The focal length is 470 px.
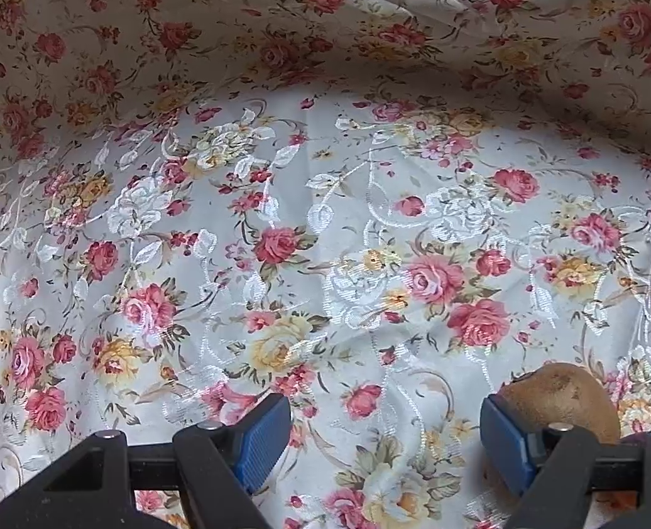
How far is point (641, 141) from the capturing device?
0.255 meters

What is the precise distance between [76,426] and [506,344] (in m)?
0.212

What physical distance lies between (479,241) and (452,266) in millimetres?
21

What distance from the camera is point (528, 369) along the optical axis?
0.632 feet

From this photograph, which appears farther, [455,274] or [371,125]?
[371,125]

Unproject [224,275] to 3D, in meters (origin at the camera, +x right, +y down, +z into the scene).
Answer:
(-0.051, 0.005, 0.234)

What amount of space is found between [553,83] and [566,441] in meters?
0.248

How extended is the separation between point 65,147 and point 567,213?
14.05 inches

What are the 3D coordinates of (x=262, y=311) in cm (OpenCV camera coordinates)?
(-3.0, 2.2, 22.1)

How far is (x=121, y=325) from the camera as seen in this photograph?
221 mm

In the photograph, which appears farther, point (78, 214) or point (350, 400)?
point (78, 214)

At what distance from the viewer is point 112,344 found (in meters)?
0.216

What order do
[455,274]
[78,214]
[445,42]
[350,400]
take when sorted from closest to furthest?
[350,400], [455,274], [445,42], [78,214]

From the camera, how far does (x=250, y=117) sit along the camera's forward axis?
0.288m

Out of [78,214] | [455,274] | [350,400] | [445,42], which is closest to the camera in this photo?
[350,400]

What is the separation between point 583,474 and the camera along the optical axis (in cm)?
7.1

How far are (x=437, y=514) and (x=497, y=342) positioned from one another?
0.082m

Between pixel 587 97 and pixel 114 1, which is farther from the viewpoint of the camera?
pixel 114 1

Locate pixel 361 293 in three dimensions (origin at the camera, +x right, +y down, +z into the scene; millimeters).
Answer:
(17, 13, 220)

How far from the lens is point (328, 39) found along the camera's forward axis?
284 mm

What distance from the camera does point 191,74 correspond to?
0.319 metres

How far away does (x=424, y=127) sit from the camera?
0.268 metres

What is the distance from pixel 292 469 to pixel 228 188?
0.512ft
